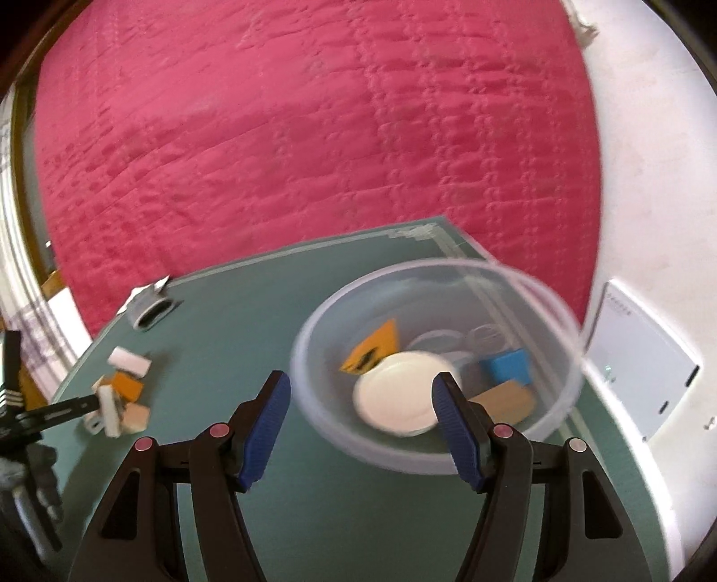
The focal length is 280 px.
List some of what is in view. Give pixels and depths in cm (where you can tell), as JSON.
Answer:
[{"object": "blue block", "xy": [509, 365], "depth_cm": 17.6}, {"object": "orange box", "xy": [374, 349], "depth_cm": 20.3}, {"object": "clear plastic bowl", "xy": [551, 309]}, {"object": "white round lid", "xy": [397, 399], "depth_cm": 16.8}, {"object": "brown block", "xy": [507, 401], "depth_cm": 15.0}]

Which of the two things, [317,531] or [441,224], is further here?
[441,224]

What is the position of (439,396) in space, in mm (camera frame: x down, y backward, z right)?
(37, -104, 32)

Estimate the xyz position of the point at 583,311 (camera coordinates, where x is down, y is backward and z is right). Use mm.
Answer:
(26, -663, 706)

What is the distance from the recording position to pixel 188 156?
1.435ft

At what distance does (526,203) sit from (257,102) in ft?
1.96

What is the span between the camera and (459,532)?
10.4 cm

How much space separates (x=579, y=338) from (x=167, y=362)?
16.81 inches

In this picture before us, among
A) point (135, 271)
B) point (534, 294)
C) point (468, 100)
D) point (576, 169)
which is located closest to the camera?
point (534, 294)

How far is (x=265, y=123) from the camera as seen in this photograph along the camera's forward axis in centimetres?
42.3

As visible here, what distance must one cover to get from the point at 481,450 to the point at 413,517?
95mm

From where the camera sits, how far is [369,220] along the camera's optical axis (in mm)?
534

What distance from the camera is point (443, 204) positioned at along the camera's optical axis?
51.6 centimetres

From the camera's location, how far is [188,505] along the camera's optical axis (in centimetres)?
13.1

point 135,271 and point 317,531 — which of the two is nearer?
point 317,531

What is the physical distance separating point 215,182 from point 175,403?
0.45 m

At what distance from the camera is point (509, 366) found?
0.576 feet

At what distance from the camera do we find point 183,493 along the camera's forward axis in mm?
140
